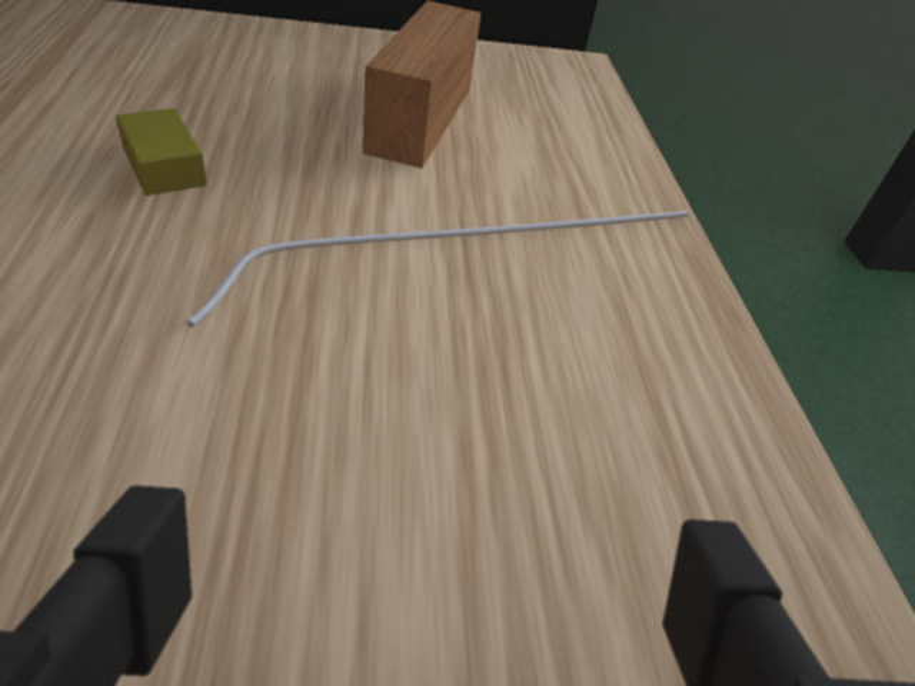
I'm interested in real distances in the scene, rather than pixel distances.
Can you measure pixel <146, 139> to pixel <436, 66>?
209 mm
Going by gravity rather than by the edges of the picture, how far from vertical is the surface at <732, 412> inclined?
90 degrees
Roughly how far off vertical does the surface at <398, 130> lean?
0 degrees
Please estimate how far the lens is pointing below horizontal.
43 degrees
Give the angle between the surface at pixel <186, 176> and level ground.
90 degrees
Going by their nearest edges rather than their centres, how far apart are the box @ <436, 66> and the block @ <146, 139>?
122 mm
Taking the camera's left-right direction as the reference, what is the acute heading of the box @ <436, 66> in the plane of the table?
76 degrees
